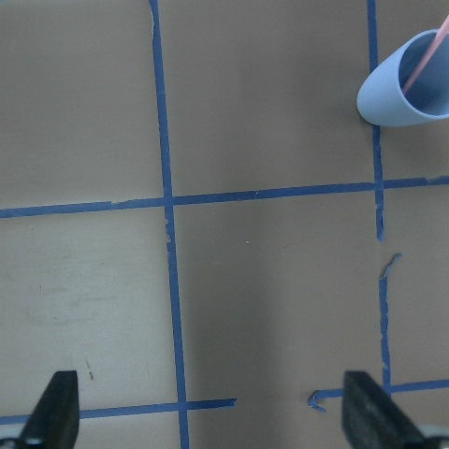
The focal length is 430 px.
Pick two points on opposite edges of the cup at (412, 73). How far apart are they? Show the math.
Actual size ≈ 7.8 cm
Opposite edges: (412, 36), (412, 124)
Size in pixels = 124 - 36 = 88 px
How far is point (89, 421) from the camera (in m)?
0.51
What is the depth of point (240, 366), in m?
0.51
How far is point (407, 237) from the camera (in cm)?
49.8
